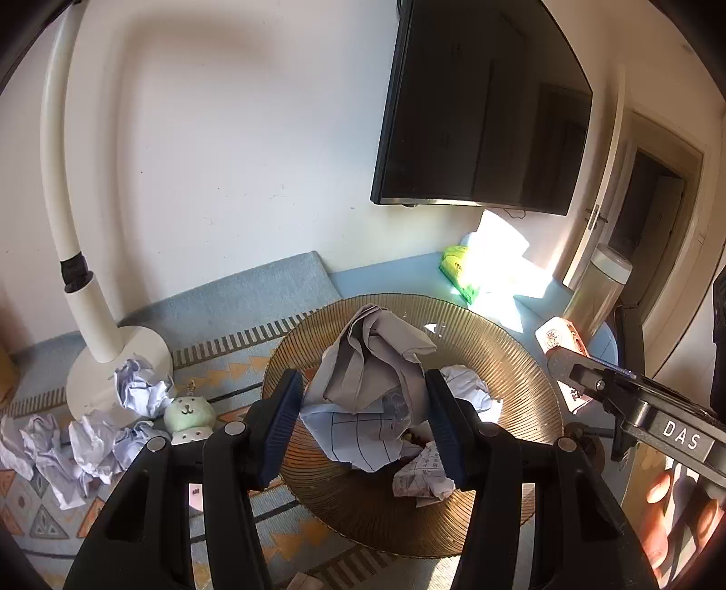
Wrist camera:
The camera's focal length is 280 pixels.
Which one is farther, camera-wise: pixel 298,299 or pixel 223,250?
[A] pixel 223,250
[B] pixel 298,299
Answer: [B] pixel 298,299
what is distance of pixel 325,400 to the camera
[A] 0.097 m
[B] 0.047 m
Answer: [A] 0.097 m
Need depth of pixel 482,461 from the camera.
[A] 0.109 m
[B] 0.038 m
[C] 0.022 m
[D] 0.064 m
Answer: [D] 0.064 m
